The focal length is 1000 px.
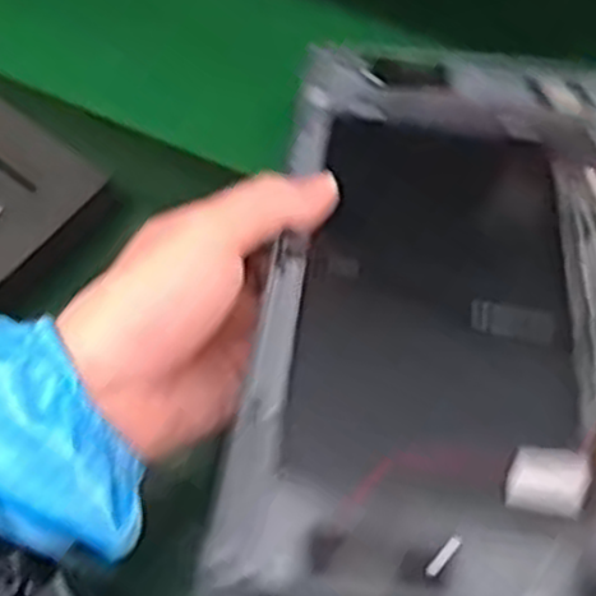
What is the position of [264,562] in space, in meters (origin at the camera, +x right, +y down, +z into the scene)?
(-0.009, 0.068, 0.265)

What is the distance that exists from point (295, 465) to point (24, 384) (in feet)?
0.274

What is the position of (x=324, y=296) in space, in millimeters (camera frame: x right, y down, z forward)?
(9, -1, 337)

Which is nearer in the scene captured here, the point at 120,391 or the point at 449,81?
the point at 120,391

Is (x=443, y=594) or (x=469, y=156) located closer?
(x=443, y=594)

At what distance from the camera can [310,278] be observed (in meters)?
0.342

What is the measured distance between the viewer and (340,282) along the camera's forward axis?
343 mm

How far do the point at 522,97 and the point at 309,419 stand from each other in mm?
194

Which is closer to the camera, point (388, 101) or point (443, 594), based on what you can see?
point (443, 594)

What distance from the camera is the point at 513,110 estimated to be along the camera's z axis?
1.363 ft

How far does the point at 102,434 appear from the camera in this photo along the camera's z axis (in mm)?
308

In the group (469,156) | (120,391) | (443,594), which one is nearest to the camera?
(443,594)

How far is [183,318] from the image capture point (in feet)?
1.062

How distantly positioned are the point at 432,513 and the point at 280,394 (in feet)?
0.187

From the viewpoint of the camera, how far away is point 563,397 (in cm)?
31.5

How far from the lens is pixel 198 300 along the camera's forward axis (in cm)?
32.5

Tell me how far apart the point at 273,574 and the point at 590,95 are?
0.261 m

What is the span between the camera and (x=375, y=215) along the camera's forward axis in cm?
37.0

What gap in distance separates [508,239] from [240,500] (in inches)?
5.73

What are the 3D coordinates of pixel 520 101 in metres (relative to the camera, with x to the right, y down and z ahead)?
(0.094, -0.084, 0.420)

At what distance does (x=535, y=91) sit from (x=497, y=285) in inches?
4.73

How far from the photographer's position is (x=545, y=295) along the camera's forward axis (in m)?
0.343

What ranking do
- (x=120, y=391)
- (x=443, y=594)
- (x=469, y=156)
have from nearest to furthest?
(x=443, y=594) < (x=120, y=391) < (x=469, y=156)
